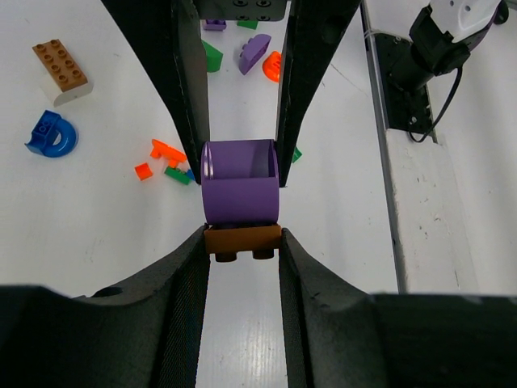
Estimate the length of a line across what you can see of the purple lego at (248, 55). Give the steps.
Actual size: about 6.3 cm
Endpoints: (238, 67), (267, 35)
Apparent size = sqrt((267 - 238)^2 + (67 - 35)^2) = 43 px
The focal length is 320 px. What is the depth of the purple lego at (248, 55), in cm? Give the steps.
Distance = focal length * actual size / apparent size = 320 * 6.3 / 43 = 46.9 cm
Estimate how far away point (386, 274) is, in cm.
43.0
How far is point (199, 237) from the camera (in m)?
0.13
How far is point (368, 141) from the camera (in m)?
0.50
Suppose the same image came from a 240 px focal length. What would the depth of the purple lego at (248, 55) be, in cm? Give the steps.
Distance = focal length * actual size / apparent size = 240 * 6.3 / 43 = 35.2 cm
